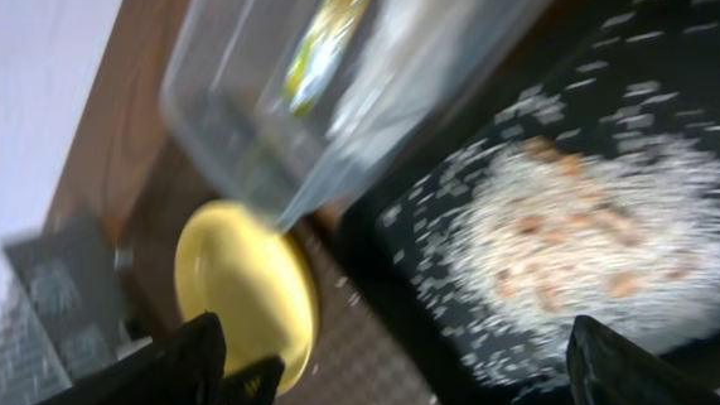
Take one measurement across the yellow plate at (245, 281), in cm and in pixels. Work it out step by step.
Real size ~ 18.5 cm
Edge pixels: (191, 218), (304, 368)
Size in pixels = sqrt((304 - 191)**2 + (368 - 218)**2) = 188 px
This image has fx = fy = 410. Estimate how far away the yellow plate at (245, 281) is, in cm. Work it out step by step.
Distance from the camera = focal length * real size / size in pixels = 410 * 18.5 / 188 = 40.3 cm
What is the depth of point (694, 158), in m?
0.210
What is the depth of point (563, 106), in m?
0.237
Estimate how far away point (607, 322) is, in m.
0.244
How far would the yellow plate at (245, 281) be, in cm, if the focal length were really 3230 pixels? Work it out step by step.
Distance from the camera = focal length * real size / size in pixels = 3230 * 18.5 / 188 = 317.8 cm
